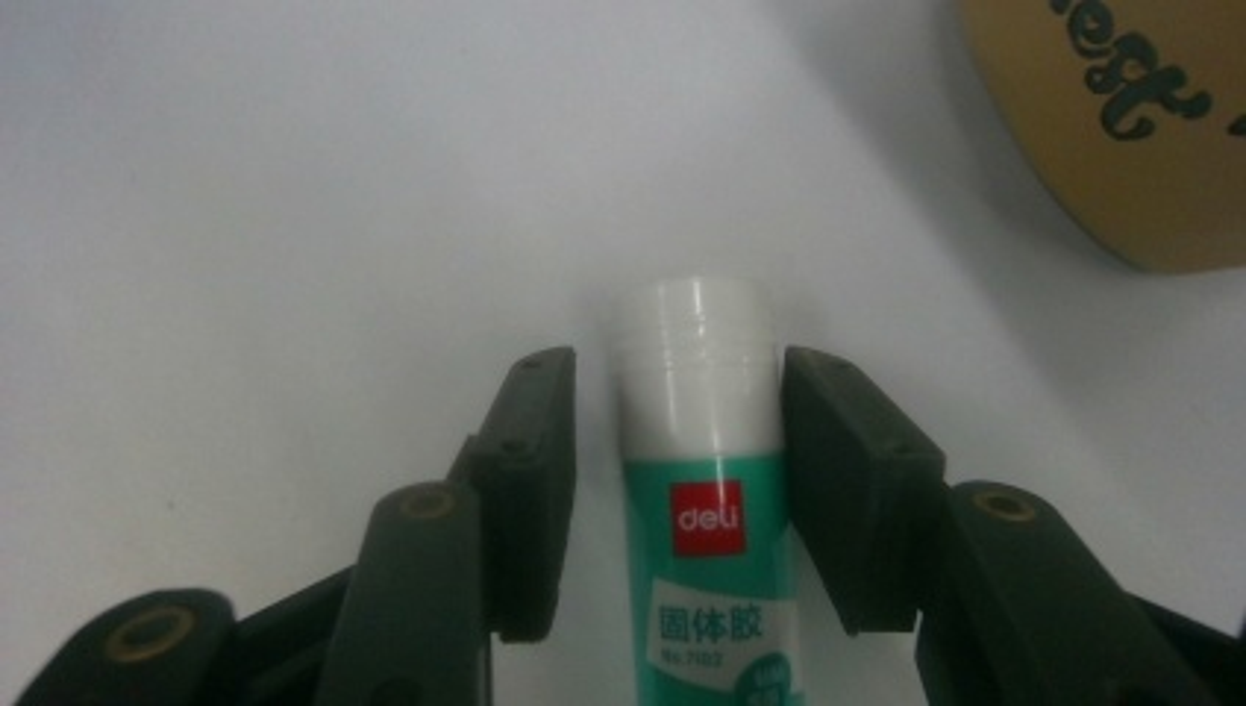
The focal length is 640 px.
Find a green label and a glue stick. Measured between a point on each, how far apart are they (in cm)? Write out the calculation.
Green label: pixel (706, 507), depth ≈ 8.9 cm
Glue stick: pixel (694, 336), depth ≈ 9.2 cm
Offset across the image ≈ 2.4 cm
Depth offset = 9.2 - 8.9 = 0.3 cm
Straight-line distance = √(offset across the image² + depth offset²) = √(2.4² + 0.3²) = 2.4 cm
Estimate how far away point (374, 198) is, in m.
0.125
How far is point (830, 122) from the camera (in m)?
0.120
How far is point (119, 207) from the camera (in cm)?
12.9
